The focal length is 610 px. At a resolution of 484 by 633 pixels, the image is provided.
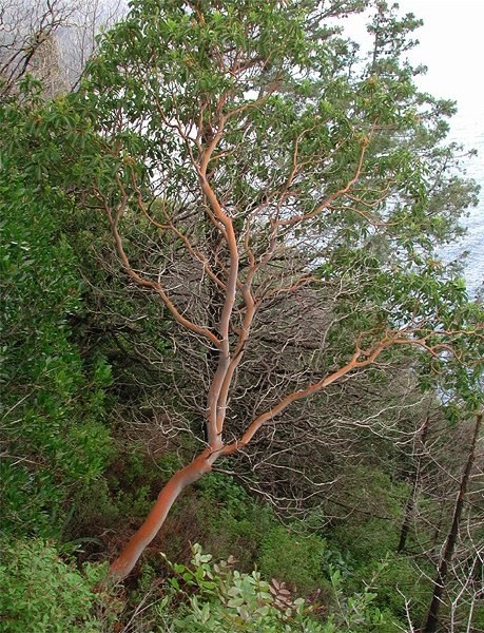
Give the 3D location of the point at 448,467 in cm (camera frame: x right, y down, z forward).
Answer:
(305, 223, 904)

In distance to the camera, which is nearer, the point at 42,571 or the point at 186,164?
the point at 42,571

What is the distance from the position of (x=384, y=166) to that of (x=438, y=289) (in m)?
1.26

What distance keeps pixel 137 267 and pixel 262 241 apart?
1.40 meters

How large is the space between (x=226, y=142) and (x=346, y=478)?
4.76 m

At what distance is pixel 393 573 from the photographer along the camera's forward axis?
8.23m

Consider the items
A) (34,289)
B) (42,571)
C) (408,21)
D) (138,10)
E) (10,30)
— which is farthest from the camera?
(408,21)

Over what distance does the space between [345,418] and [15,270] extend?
3.81 meters

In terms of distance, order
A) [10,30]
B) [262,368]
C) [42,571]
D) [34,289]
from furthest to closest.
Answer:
[10,30], [262,368], [34,289], [42,571]

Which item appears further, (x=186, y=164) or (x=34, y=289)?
(x=186, y=164)

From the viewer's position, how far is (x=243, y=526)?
6.75 meters

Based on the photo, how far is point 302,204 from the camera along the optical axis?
6055mm

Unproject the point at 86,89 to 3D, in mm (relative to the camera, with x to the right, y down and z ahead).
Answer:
(-1250, -1833, 4941)

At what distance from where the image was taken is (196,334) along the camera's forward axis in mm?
6285

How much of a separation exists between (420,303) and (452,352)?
0.53m

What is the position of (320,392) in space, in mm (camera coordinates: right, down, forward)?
(892, 874, 7004)

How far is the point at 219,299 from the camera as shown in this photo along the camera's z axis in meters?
6.77

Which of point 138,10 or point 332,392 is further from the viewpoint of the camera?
point 332,392

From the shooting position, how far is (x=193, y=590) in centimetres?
530

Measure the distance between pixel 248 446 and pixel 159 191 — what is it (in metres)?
3.06

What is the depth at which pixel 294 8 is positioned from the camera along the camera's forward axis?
5293mm

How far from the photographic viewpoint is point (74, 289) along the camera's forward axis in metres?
4.23

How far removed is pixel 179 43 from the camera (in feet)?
15.3
